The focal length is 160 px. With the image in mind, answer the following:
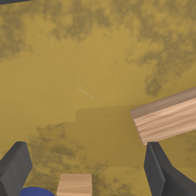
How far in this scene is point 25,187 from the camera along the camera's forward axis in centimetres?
14.8

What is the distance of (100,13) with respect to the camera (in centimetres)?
8.6

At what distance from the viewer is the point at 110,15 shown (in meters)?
0.086

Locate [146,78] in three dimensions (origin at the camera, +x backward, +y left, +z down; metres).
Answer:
(-0.101, -0.031, -0.012)

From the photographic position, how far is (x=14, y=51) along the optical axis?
9.5 centimetres

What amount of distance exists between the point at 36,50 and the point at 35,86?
24 millimetres

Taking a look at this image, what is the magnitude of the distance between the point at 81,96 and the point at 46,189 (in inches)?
4.06

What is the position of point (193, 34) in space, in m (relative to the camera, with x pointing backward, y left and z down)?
(-0.090, -0.055, -0.036)

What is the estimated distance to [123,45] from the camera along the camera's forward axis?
0.304ft

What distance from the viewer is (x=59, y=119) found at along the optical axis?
115 mm

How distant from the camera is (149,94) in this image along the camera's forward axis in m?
0.106

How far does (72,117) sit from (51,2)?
72 mm

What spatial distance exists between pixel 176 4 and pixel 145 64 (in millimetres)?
35

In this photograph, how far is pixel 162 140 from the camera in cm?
12.2

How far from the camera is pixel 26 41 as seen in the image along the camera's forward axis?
92 millimetres

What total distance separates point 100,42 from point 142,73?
3.3 centimetres

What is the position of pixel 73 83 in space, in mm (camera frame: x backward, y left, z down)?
(-103, 16, -10)
